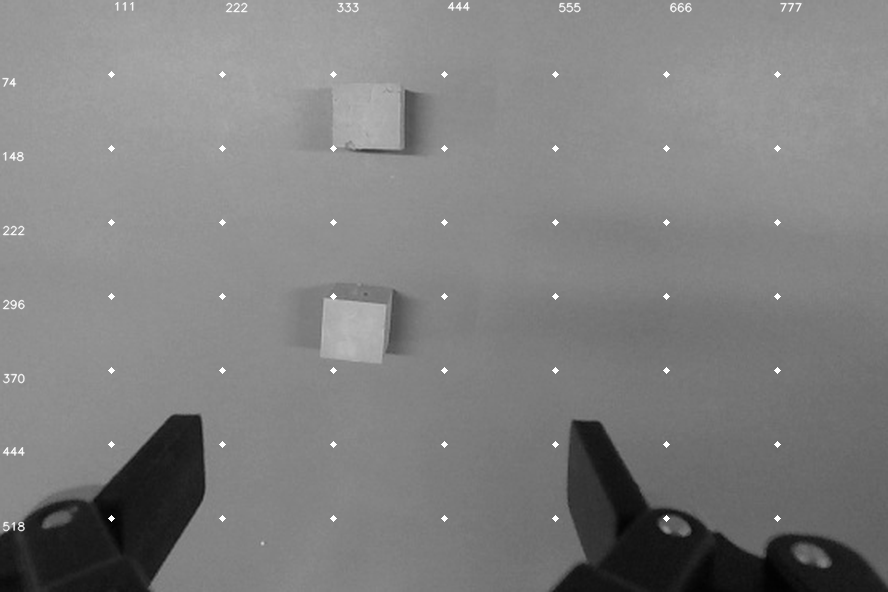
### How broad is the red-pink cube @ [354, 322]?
That'd be about 7 cm.

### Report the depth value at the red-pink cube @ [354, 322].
About 59 cm from the camera.

